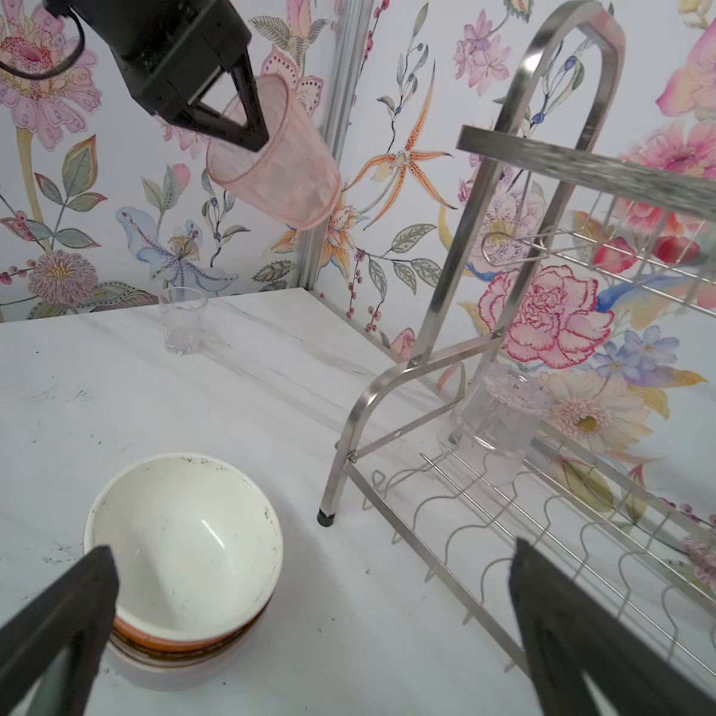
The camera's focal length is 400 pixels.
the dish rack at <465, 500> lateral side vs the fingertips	right
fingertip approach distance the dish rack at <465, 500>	25.9 cm
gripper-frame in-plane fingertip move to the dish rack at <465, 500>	right 17.8 cm; down 26.4 cm
